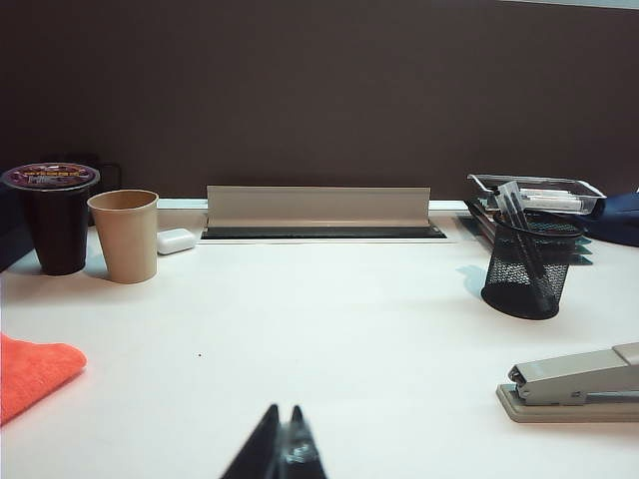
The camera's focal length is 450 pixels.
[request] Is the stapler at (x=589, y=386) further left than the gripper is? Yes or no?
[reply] No.
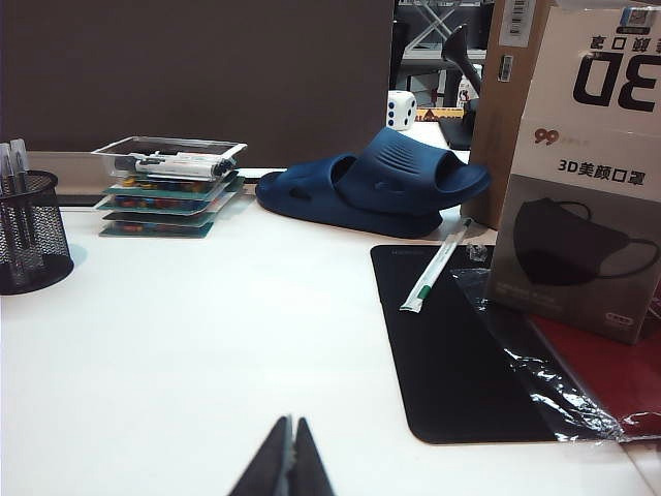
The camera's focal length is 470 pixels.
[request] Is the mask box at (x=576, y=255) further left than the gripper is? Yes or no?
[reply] No.
